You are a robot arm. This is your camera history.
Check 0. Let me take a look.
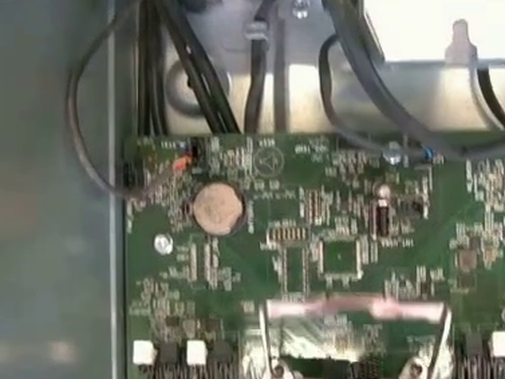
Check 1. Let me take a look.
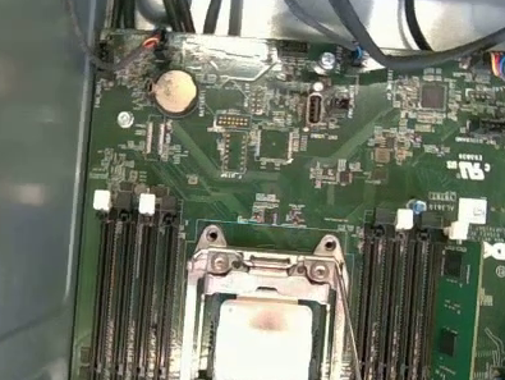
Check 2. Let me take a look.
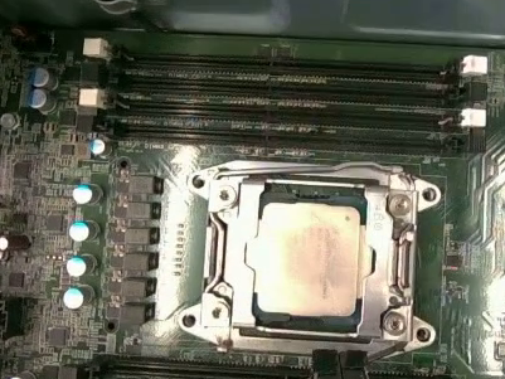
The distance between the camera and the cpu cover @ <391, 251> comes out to 19.1 cm.
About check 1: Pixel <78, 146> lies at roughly 23.4 cm from the camera.
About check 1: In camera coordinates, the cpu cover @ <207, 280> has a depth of 23.4 cm.
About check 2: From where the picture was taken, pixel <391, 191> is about 19.4 cm away.
